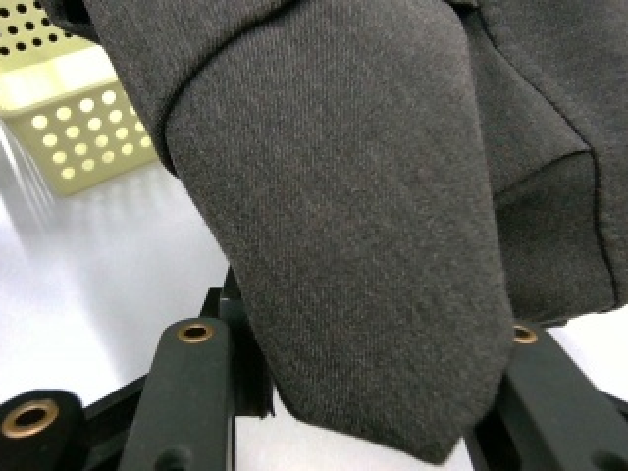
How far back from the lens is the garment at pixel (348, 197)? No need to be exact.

The garment at pixel (348, 197) has a depth from the camera of 7 centimetres.

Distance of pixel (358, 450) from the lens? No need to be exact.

From where the picture was taken, pixel (358, 450) is about 22 centimetres away.

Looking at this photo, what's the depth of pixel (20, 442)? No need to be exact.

Looking through the camera, pixel (20, 442) is about 5 centimetres away.

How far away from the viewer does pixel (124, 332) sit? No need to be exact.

From the lens, pixel (124, 332) is about 25 centimetres away.

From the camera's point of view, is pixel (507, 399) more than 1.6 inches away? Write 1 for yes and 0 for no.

1

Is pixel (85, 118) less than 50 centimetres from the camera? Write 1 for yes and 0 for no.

1

